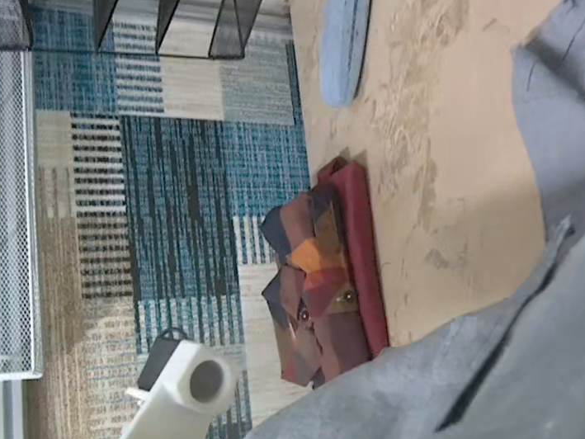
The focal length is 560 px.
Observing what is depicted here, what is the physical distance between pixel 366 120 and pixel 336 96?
0.134 ft

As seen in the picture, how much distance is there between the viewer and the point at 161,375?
1.007 feet

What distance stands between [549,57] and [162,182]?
63.4 cm

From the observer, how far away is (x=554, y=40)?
1.048ft

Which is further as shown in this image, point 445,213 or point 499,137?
point 445,213

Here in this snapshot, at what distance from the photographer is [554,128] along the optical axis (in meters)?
0.309

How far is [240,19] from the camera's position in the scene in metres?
0.732

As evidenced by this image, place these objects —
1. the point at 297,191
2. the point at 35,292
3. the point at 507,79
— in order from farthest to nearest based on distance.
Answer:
1. the point at 297,191
2. the point at 35,292
3. the point at 507,79

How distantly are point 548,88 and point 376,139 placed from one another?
0.286 meters

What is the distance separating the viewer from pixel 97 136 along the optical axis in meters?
0.859

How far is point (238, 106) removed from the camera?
0.924 metres

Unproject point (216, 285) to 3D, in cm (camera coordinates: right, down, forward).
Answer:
(-10.3, 9.5, 83.8)

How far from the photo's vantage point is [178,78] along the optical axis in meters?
0.913

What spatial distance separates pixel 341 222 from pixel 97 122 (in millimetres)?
422

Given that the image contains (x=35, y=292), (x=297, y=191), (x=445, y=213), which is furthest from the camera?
(x=297, y=191)

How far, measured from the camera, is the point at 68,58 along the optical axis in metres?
0.881

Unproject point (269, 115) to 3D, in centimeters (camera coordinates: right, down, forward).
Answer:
(-2.7, -14.9, 93.3)

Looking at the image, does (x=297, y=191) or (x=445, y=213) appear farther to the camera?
(x=297, y=191)

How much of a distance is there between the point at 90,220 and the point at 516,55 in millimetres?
634

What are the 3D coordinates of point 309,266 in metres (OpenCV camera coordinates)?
(0.022, 0.050, 0.612)

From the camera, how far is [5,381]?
0.717m

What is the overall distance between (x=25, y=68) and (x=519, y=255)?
68.8 centimetres

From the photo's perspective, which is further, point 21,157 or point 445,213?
point 21,157
